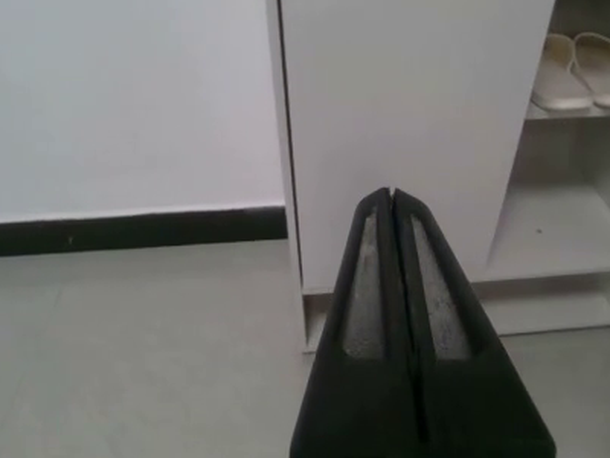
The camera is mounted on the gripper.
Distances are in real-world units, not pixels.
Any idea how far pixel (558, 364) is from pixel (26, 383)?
65.9 cm
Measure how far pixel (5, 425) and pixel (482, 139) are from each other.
60.9 cm
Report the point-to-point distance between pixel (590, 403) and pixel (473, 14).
47.5 cm
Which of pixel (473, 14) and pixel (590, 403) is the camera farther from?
pixel (590, 403)
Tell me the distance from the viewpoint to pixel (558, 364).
60.4 cm
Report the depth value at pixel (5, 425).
60.3 cm
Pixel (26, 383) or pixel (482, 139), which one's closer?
pixel (482, 139)
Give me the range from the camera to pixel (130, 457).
56.6 cm
